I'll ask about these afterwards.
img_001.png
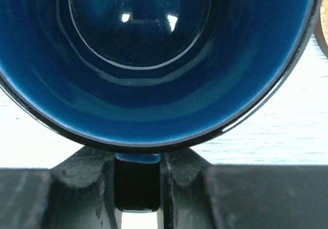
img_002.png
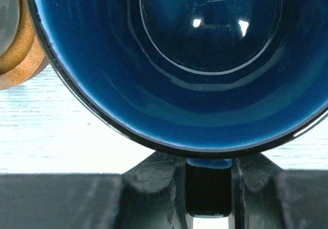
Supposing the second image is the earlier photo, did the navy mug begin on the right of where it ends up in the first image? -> yes
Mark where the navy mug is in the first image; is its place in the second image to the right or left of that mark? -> right
